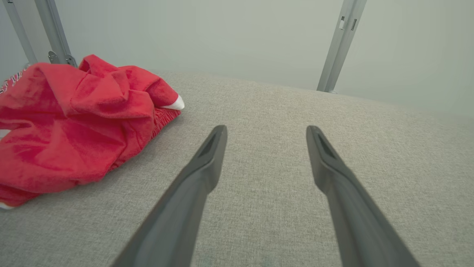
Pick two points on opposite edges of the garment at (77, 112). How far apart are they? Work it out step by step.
True size ≈ 11.0 cm
Edge pixels: (63, 64), (99, 180)
Apparent size = sqrt((99 - 63)^2 + (180 - 64)^2) = 121 px
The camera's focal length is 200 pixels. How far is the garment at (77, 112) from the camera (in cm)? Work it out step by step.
Distance = focal length * true size / apparent size = 200 * 11.0 / 121 = 18.2 cm
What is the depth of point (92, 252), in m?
0.15
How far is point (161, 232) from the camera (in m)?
0.06
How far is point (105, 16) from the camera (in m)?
0.67
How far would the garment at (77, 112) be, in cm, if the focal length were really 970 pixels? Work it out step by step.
Distance = focal length * true size / apparent size = 970 * 11.0 / 121 = 88.2 cm
